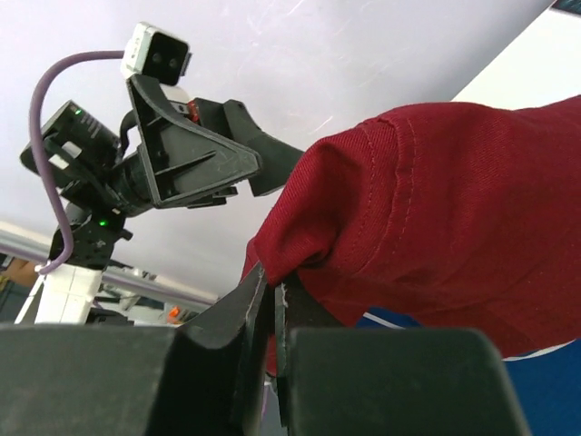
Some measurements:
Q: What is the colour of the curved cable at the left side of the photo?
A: The cable is a muted purple.
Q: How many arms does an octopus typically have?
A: Eight arms
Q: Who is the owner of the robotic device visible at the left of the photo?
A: The photo does not reveal the owner.
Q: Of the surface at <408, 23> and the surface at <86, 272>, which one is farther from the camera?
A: The surface at <408, 23>
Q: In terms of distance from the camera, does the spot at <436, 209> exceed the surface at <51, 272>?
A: Nope
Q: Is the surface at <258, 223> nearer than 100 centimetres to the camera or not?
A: Yep
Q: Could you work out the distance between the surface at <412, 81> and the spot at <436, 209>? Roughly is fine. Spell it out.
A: Sixty-six centimetres
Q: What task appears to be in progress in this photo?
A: Handling or folding fabric
